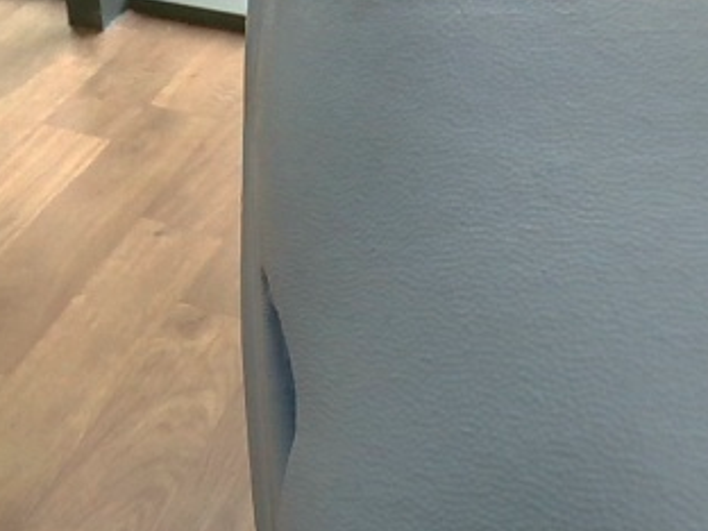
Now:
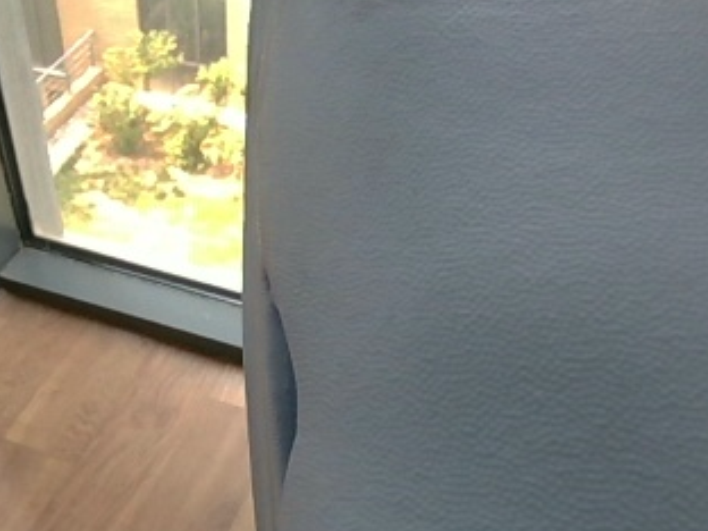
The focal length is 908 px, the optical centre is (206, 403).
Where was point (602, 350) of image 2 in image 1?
moved
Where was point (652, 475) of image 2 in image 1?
moved
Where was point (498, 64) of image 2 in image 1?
moved
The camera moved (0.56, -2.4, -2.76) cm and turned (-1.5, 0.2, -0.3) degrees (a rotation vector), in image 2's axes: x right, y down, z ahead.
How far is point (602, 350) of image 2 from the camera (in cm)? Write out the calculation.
Same point in image 1: it moved, so can't triangulate
Depth ≈ 6.6 cm
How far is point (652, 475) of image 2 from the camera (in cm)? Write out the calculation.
Same point in image 1: it moved, so can't triangulate
Depth ≈ 6.4 cm
